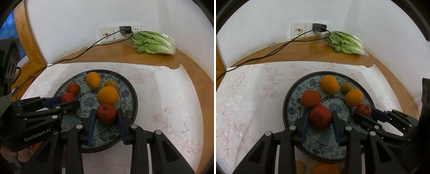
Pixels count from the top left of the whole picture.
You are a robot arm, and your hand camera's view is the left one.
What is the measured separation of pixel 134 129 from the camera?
73 millimetres

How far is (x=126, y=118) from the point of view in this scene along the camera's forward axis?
95mm

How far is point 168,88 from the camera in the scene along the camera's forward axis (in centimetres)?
14.7

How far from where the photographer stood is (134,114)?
0.111 meters

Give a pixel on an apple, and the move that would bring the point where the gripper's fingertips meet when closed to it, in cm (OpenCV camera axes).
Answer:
[106, 114], offset (-0.2, -0.5, -2.4)

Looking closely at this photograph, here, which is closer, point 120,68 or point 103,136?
point 103,136

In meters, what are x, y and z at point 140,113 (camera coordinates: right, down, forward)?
(0.056, 0.040, 0.128)

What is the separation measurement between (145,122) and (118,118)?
0.051 metres

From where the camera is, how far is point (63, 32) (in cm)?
29.7

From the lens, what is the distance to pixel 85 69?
0.250 metres

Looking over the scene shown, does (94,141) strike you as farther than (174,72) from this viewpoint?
No

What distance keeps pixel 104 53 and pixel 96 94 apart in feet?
0.706

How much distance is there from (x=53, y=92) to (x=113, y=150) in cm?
20.9

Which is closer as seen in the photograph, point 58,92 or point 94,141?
point 94,141

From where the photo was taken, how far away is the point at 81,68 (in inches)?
10.20

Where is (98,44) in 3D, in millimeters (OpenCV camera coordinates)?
(-46, -250, 400)

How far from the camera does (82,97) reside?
16.6 cm

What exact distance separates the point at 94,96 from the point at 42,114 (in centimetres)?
10.6
